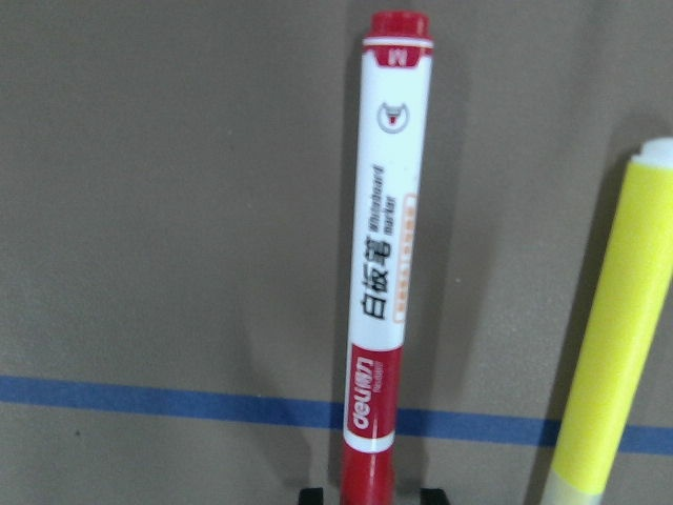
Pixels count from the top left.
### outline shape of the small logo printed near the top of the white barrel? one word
Circle

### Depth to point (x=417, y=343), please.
approx. 14.2 cm

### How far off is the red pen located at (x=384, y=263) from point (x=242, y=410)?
approx. 7.2 cm

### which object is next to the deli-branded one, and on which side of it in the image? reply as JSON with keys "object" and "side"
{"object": "yellow stick-shaped object with a white end", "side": "right"}

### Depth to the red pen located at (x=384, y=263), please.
approx. 11.8 cm

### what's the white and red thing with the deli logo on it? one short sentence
It's a whiteboard marker.

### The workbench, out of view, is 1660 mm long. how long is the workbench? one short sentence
The workbench is 1660 mm long.

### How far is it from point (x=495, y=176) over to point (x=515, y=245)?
approx. 2.0 cm

